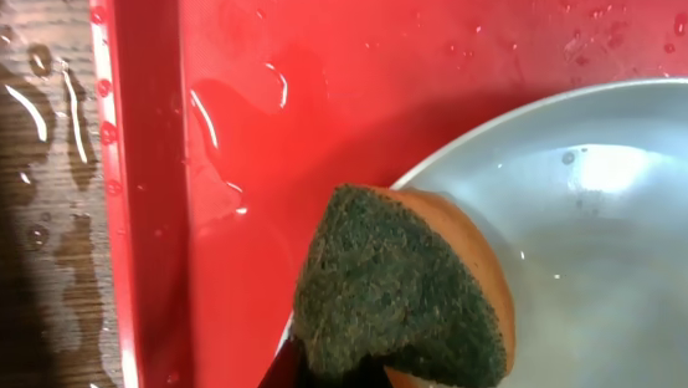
I'm checking: pixel (x=118, y=207) further than 4 cm from the camera?
Yes
What is the Euclidean distance between pixel (x=402, y=163) and pixel (x=118, y=207), in cm? Tell me briefly.
distance from pixel (x=402, y=163) to pixel (x=118, y=207) is roughly 7.3 cm
Need the farther of pixel (x=468, y=179) and pixel (x=334, y=345) from the camera. Answer in a sentence.
Comparing pixel (x=334, y=345) and pixel (x=468, y=179), the more distant object is pixel (x=468, y=179).
depth of pixel (x=402, y=163)
(in cm) Tell me briefly.
Pixel (x=402, y=163) appears at a camera distance of 11.2 cm.
What distance is pixel (x=400, y=44) from the camera at, in cm? Tell me briefly.
The camera's distance to pixel (x=400, y=44) comes out to 10.8 cm.
Camera-to-pixel (x=198, y=30) range, in cm? Answer in a sentence.
From the viewpoint of this photo, pixel (x=198, y=30) is 10.3 cm away.
